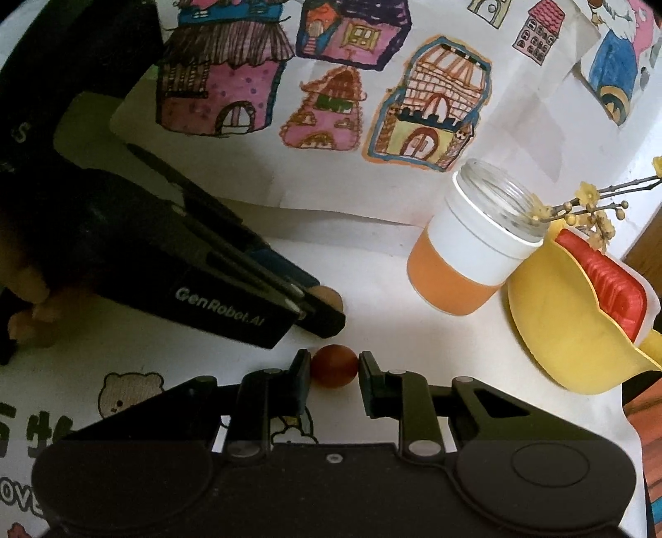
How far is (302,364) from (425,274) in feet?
0.488

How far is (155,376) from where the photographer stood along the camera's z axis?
136mm

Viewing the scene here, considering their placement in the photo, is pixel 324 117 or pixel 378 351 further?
pixel 378 351

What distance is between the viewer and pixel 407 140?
18.8 centimetres

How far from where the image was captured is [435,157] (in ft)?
0.672

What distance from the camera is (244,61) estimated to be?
13.0 centimetres

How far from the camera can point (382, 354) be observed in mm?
195

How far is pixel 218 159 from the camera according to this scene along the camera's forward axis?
0.171 m

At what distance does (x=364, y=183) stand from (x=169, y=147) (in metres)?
0.135

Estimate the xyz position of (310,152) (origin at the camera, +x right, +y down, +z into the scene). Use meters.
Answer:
(-0.015, -0.083, 0.180)

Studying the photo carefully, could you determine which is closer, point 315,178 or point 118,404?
point 118,404

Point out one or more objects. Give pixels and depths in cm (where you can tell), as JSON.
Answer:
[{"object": "yellow bowl", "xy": [567, 331], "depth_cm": 18.5}, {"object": "kiwi", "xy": [331, 296]}, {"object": "small red-orange fruit", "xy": [334, 366], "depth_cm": 14.7}, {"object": "dried flower sprig", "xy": [593, 201], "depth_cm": 15.3}]

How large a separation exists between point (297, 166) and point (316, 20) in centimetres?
9.4

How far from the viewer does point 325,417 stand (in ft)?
0.505

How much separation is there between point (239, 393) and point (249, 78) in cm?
15.7

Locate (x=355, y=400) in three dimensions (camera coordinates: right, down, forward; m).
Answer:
(0.012, 0.065, 0.166)

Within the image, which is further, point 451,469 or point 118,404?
point 118,404

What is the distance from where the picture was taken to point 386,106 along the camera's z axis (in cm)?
16.7
